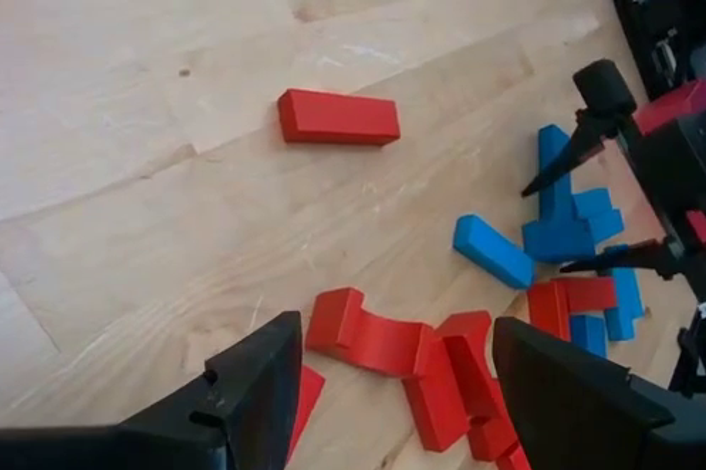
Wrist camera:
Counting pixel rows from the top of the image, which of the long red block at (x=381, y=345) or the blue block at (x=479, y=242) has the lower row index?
the blue block
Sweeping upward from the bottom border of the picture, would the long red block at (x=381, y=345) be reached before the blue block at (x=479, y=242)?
yes
